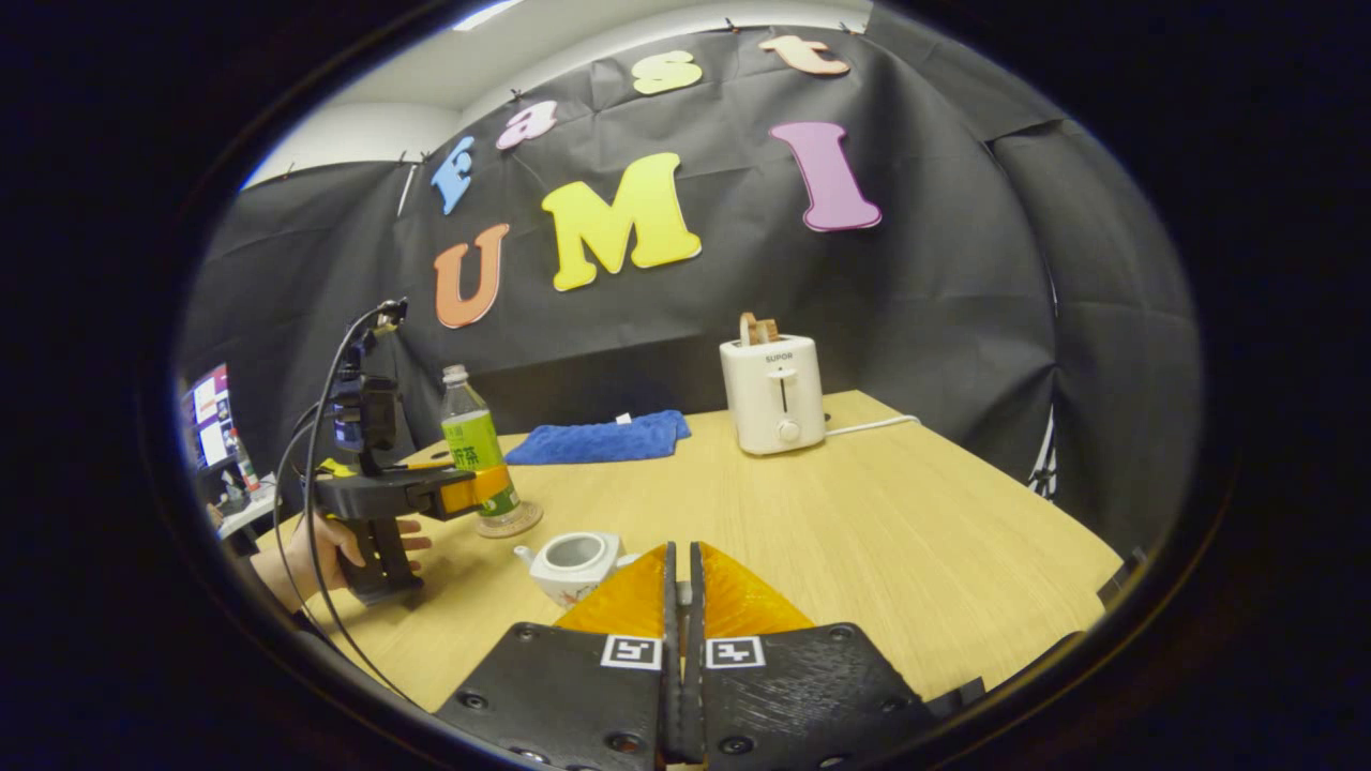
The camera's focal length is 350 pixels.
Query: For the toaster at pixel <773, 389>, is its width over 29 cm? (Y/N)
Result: N
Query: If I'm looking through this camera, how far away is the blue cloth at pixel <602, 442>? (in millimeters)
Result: 630 mm from the camera.
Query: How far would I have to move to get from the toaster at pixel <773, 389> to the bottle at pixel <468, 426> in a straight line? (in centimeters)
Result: My estimate is 37.1 cm.
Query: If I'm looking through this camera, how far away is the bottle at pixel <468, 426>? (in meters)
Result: Maybe 0.319 m.
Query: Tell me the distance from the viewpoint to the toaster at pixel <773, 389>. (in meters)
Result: I'd say 0.450 m.
